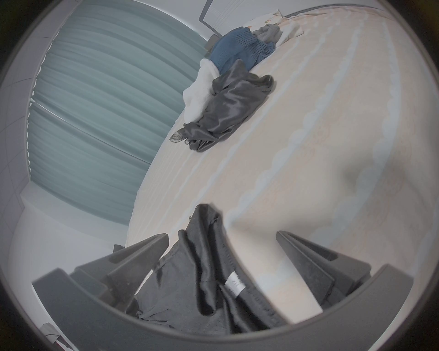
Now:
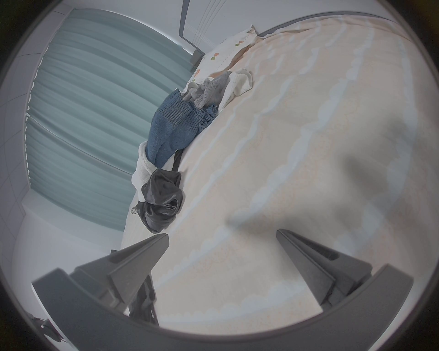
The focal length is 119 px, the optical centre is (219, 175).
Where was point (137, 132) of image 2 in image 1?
[149, 113]
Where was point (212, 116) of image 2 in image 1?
[272, 49]
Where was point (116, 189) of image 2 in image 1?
[122, 176]
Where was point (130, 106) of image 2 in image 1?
[143, 87]
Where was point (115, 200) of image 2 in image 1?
[121, 189]
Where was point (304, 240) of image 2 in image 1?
on the gripper
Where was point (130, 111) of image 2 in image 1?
[142, 92]
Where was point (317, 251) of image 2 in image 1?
on the gripper
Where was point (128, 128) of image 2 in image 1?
[140, 109]
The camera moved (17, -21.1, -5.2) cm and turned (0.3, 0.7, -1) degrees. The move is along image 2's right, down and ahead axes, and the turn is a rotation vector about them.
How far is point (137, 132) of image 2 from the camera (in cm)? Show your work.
Match in image 1: (149, 113)
Lens distortion: too large to triangulate
Estimated depth ≈ 123.5 cm
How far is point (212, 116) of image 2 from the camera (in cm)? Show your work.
Match in image 1: (272, 49)
Lens distortion: too large to triangulate
Estimated depth ≈ 27.0 cm
